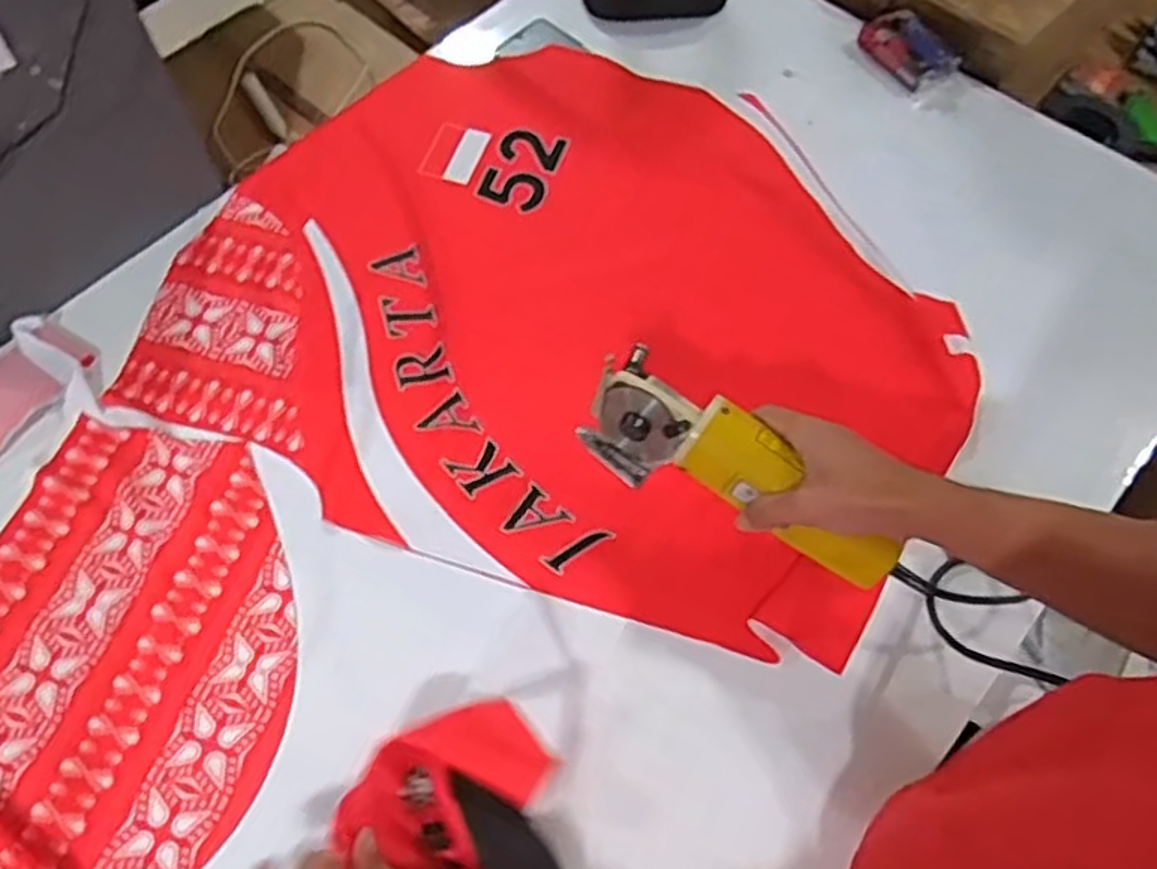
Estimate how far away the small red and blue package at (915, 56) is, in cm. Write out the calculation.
Opposite edges: (876, 17), (941, 79)
True size parallel to the image plane ≈ 9.4 cm
Apparent size = √((941 − 876)² + (79 − 17)²) = 90 px
Focal length ≈ 890 px
Distance = focal length × true size / apparent size = 890 × 9.4 / 90 = 93.0 cm
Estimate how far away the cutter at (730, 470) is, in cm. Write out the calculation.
Opposite edges: (597, 392), (888, 574)
True size parallel to the image plane ≈ 25.0 cm
Apparent size = √((888 − 597)² + (574 − 392)²) = 343 px
Distance = focal length × true size / apparent size = 890 × 25.0 / 343 = 64.9 cm
